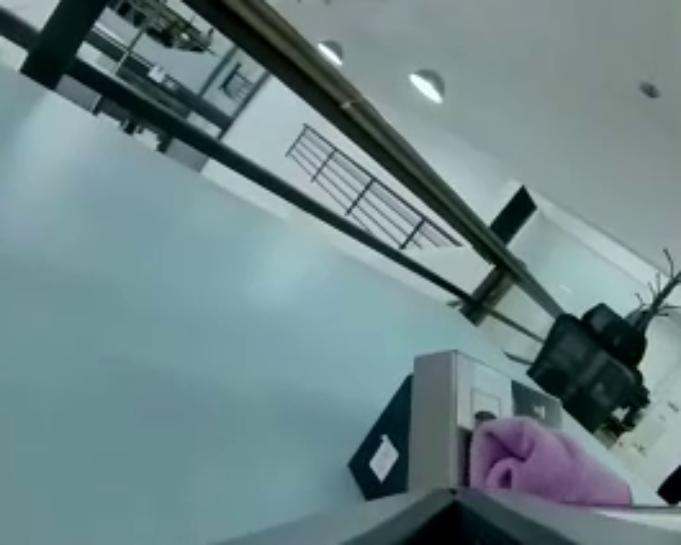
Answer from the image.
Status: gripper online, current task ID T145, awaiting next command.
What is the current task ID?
It is T145.
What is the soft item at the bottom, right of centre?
It is a rolled-up purple cloth or towel.
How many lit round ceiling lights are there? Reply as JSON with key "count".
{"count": 2}
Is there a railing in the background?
Yes, there is.
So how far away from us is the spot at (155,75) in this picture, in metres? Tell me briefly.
Roughly 5.53 meters from the viewpoint.
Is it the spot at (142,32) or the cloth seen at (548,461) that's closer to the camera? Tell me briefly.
The cloth seen at (548,461) is closer.
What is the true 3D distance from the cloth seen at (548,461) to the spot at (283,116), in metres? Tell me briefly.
About 6.75 meters.
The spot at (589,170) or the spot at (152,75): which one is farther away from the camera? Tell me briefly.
The spot at (152,75), by depth.
